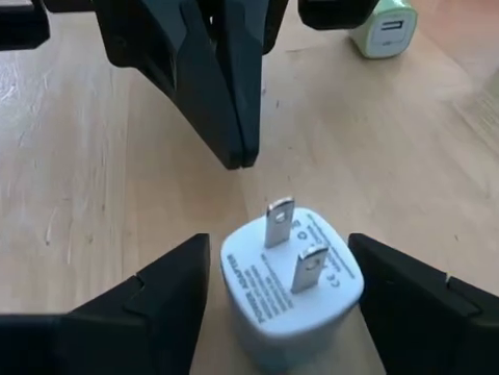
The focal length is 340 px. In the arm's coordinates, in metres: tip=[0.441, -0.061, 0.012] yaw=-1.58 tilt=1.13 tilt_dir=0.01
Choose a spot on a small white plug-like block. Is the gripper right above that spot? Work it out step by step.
Small white plug-like block: at (289, 265)
Spot straight below the gripper: (277, 264)
Gap right in the picture ≈ 0.000 m
Gap up in the picture ≈ -0.019 m
Picture right, in the arm's axes = (cos(yaw), sin(yaw)) = (cos(-1.58), sin(-1.58)) = (-0.009, -1.000)
Picture up, in the arm's axes = (-sin(yaw), cos(yaw)) = (1.000, -0.009)
Move = gap right · picture right + gap up · picture up = 0.000 · (-0.009, -1.000) + (-0.019) · (1.000, -0.009) = (-0.019, 0.000) m
New position = tip + move = (0.441, -0.061) + (-0.019, 0.000) = (0.422, -0.061) m
Distance to move = √((-0.019)² + 0.000²) = 0.019 m
Lined up (within 0.02 m)? 0.019 < 0.02, so yes
